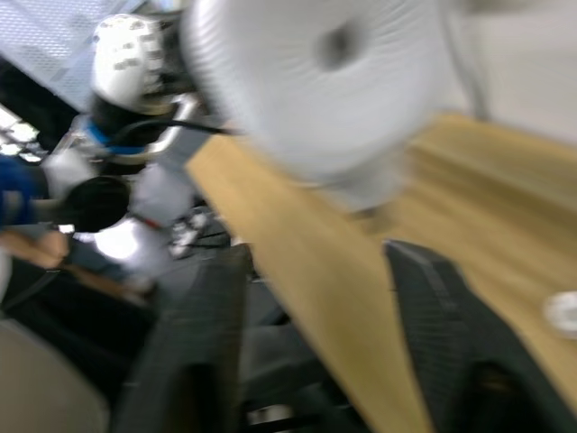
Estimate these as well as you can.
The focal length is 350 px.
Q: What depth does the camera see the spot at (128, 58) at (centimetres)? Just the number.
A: 25.0
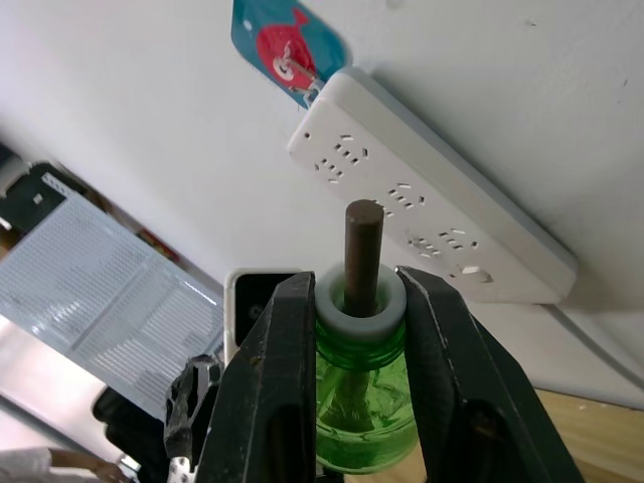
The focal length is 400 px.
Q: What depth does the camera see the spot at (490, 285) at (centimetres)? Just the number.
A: 25.1
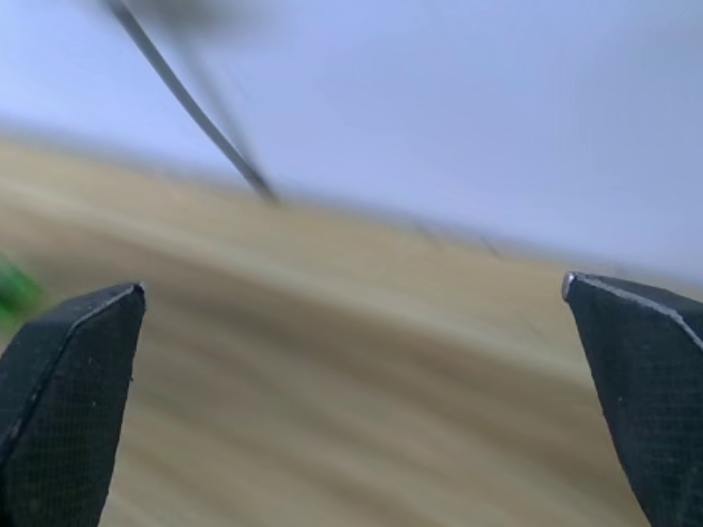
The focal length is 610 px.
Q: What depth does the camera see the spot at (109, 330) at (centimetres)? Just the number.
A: 8.5
